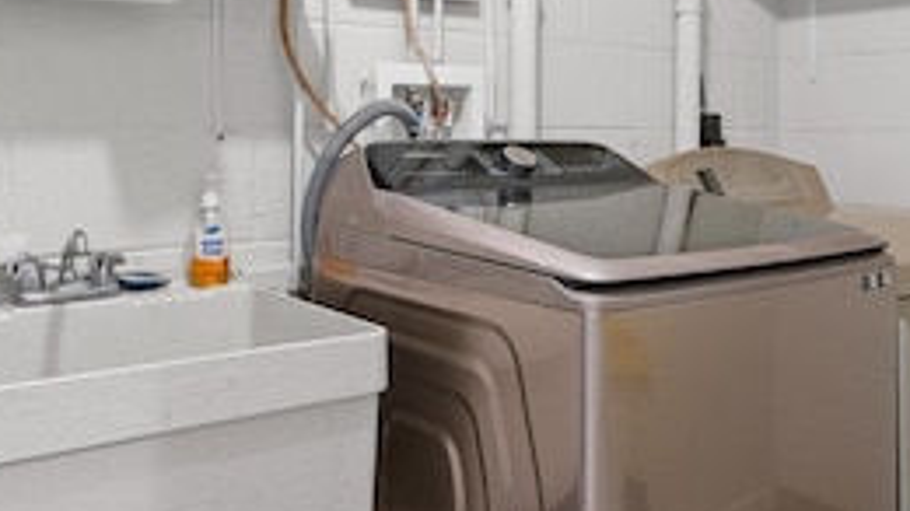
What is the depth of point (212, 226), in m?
1.628
